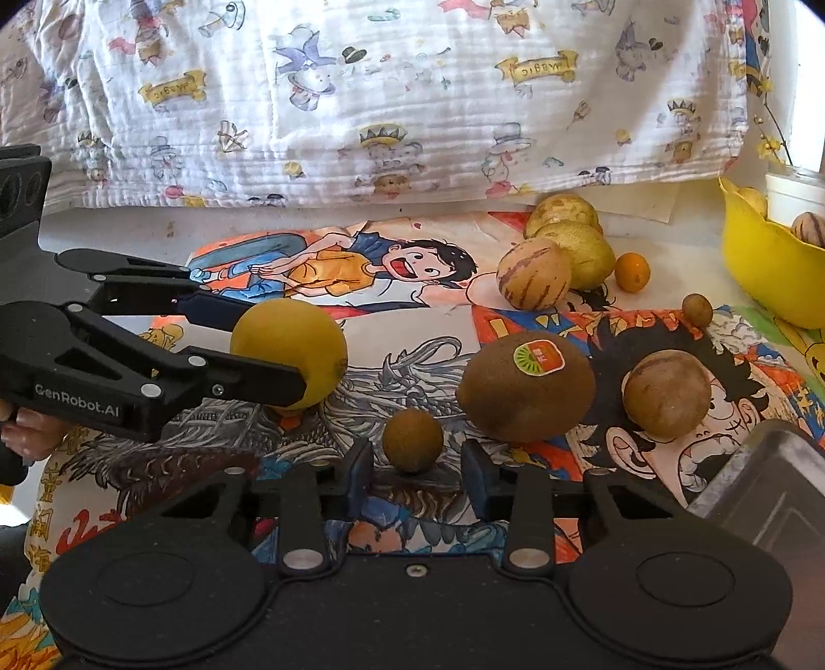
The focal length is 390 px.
<question>Point to a striped melon-like fruit.</question>
<answer>x=534, y=276</answer>
<question>Where in the image can you see a printed white cloth?</question>
<answer>x=361, y=93</answer>
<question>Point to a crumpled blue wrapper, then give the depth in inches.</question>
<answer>no crumpled blue wrapper visible</answer>
<question>Where in the image do you see a tiny brown fruit, and how far from the camera (in inches)?</question>
<answer>x=697, y=310, 9.8 inches</answer>
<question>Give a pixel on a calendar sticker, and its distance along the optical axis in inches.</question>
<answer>not visible</answer>
